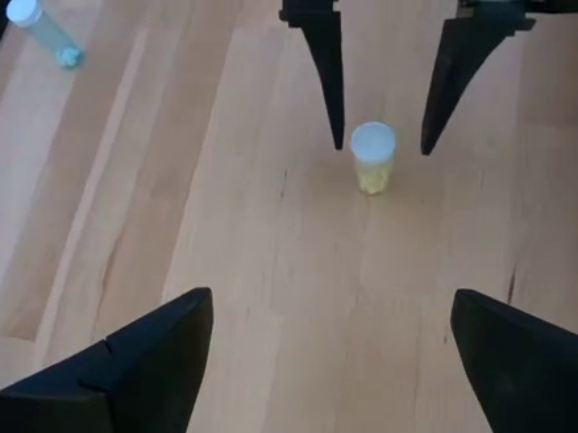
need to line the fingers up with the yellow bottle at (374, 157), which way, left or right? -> right
